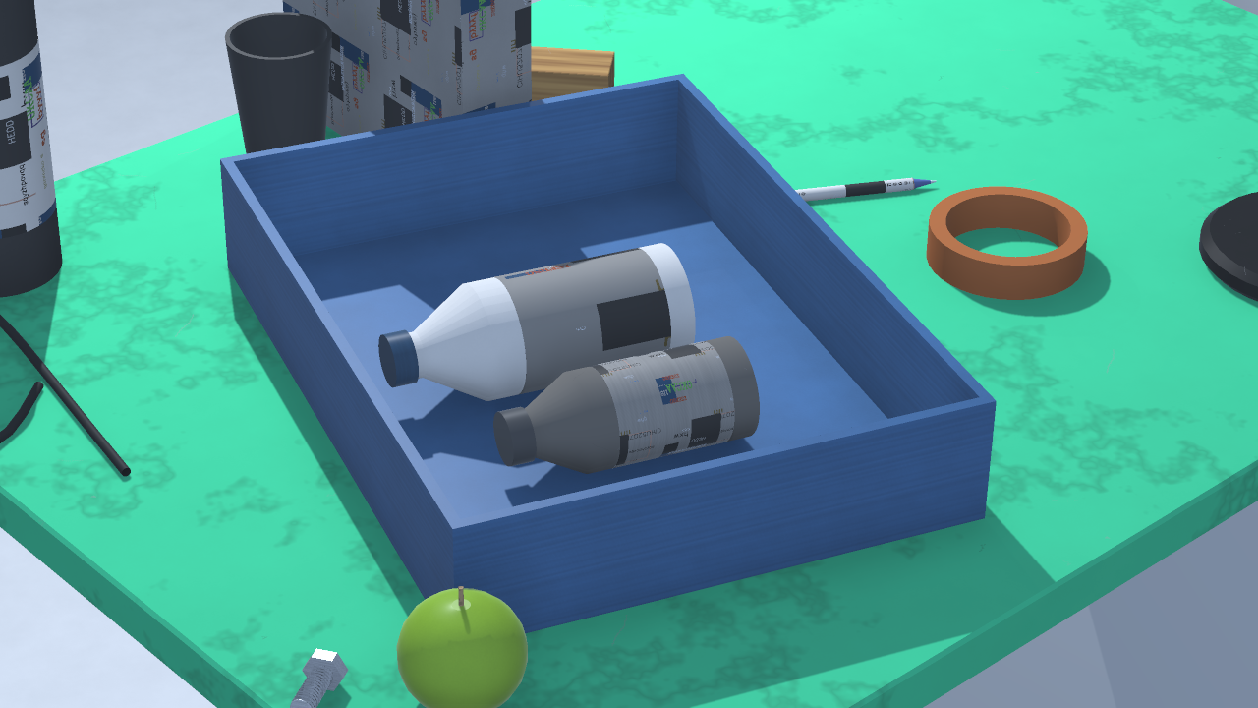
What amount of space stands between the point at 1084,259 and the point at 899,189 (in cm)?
13.9

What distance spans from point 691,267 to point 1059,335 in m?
0.23

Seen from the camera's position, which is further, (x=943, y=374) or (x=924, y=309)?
(x=924, y=309)

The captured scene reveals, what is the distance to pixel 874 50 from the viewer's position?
2.00 metres

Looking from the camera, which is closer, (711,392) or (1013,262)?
(711,392)

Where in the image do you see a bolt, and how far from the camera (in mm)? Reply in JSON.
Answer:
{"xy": [319, 678], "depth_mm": 1389}

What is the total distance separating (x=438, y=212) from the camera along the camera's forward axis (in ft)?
5.82

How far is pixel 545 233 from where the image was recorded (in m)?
1.77

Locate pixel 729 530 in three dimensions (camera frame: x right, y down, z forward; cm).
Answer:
(5.1, 9.0, 146.3)

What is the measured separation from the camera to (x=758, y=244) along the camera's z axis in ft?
5.67

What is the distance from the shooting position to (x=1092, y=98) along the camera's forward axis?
76.39 inches

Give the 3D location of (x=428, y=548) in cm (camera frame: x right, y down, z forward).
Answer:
(-10.0, 9.7, 143.8)

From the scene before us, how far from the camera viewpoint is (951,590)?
1.48 metres

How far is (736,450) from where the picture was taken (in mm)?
1577

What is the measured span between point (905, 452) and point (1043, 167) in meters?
0.43

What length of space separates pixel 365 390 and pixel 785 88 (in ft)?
1.82

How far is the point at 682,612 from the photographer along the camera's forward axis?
4.788ft

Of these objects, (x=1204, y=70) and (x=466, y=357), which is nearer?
(x=466, y=357)
